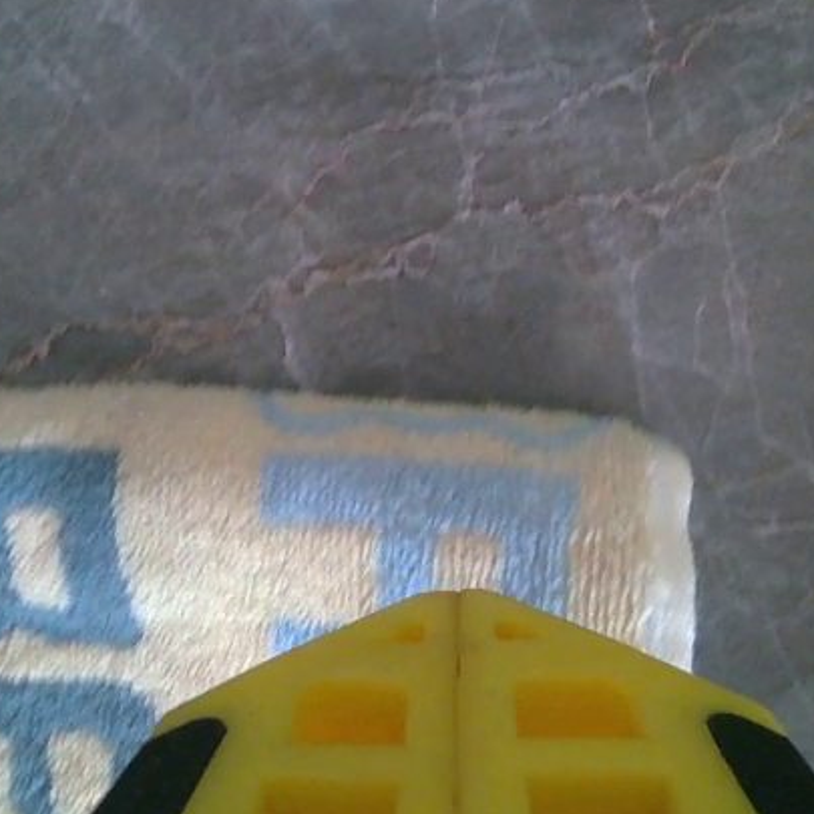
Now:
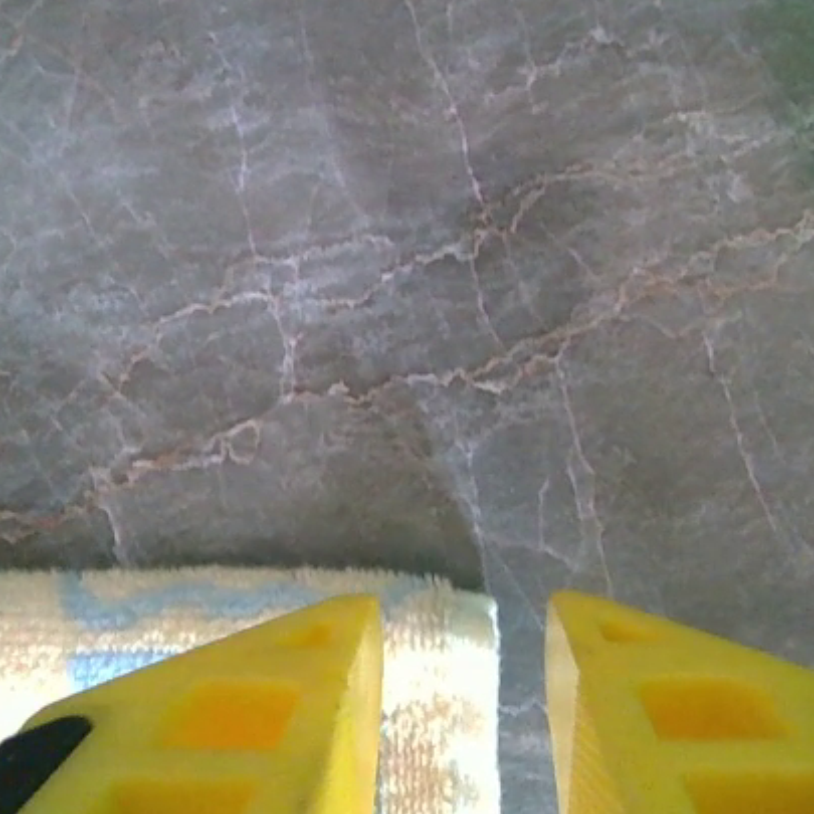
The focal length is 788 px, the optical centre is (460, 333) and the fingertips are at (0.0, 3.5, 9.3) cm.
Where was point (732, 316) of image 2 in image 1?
out of view
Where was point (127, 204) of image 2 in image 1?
[324, 26]
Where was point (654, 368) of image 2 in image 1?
[806, 198]
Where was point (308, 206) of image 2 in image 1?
[494, 34]
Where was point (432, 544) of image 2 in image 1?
[593, 361]
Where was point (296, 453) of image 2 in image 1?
[469, 268]
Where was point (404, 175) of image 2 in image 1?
[586, 10]
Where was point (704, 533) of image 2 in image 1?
out of view
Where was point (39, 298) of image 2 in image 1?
[232, 112]
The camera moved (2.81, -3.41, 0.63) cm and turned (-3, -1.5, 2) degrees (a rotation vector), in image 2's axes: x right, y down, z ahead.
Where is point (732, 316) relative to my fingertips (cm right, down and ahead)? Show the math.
In image 1: out of view, so can't triangulate
Estimated depth ≈ 11.1 cm
Right of the camera = (x − centre x) × depth / focal length = (732 − 460) × 11.1 / 788 = 3.8 cm
Down from the camera = (y − centre y) × depth / focal length = (316 − 333) × 11.1 / 788 = -0.2 cm
From the fingertips = (right, down, depth) − fingertips = (3.8, -0.2, 11.1) − (0.0, 3.5, 9.3) = (3.8, -3.7, 1.8) cm
Is that point where the fingertips would close? no
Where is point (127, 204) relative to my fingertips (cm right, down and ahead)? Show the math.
In image 1: (324, 26)
Lens distortion: small
With the camera's turn undone = (324, 26) rotated by (3, 1.5, -2) degrees = (331, -16)
Parallax in y = -16 − 204 = -220 px
Pixels from centre = -16 − 333 = -349 px
Depth = (focal length × move down − pixels from centre × move ahead) / parallax = (788 × (-3.41) − (-349) × 0.63) / (-220) = (-2687.08 − (-219.87)) / (-220) = -2467.21 / (-220) = 11.2 cm
Right of the camera = (x − centre x) × depth / focal length = (127 − 460) × 11.2 / 788 = -4.7 cm
Down from the camera = (y − centre y) × depth / focal length = (204 − 333) × 11.2 / 788 = -1.8 cm
From the fingertips = (right, down, depth) − fingertips = (-4.7, -1.8, 11.2) − (0.0, 3.5, 9.3) = (-4.7, -5.3, 1.9) cm
Is that point where the fingertips would close? no
